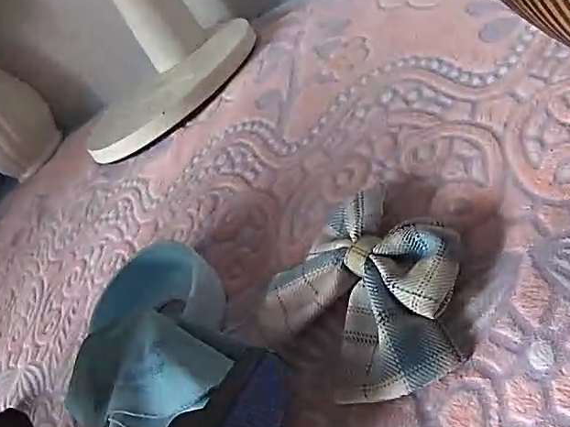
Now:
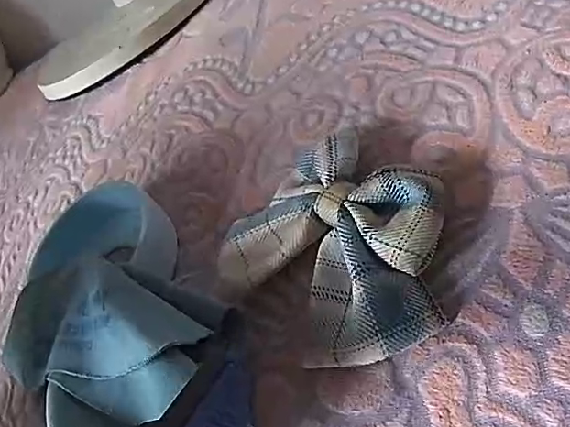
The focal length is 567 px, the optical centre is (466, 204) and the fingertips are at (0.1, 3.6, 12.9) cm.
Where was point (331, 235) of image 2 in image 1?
[359, 284]
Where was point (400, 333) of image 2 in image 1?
[421, 370]
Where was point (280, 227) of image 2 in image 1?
[315, 279]
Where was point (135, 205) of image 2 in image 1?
[185, 262]
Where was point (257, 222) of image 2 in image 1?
[294, 275]
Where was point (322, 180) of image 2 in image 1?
[350, 235]
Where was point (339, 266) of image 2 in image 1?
[367, 312]
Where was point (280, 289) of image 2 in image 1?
[316, 335]
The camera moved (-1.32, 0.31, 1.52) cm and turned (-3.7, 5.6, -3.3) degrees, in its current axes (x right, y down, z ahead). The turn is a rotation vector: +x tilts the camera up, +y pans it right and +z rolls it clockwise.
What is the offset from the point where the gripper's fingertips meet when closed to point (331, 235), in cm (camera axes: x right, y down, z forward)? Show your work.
Same point in image 1: (359, 284)
Lens distortion: small
Without the rotation = (359, 284) rotated by (3.7, -5.6, 3.3) degrees = (298, 240)
Shift in x = 298 - 331 = -33 px
Pixels from centre = 298 - 466 = -168 px
Depth = (focal length · move right - pixels from centre · move ahead) / shift = (567 · (-1.32) - (-168) · 1.52) / (-33) = (-748.44 - (-255.36)) / (-33) = -493.08 / (-33) = 14.9 cm
Right of the camera = (x - centre x) · depth / focal length = (331 - 466) · 14.9 / 567 = -3.5 cm
Down from the camera = (y - centre y) · depth / focal length = (235 - 204) · 14.9 / 567 = 0.8 cm
From the fingertips = (right, down, depth) - fingertips = (-3.5, 0.8, 14.9) - (0.1, 3.6, 12.9) = (-3.6, -2.8, 2.0) cm
Between the fingers? no
